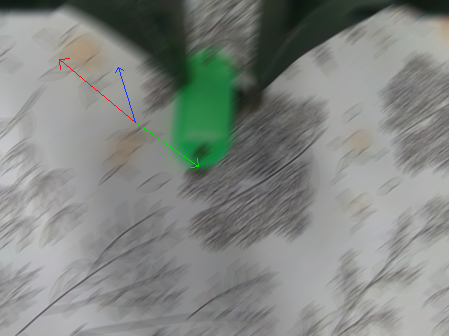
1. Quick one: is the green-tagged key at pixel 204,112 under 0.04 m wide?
Yes
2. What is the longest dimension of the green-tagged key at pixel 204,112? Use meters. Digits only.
0.051
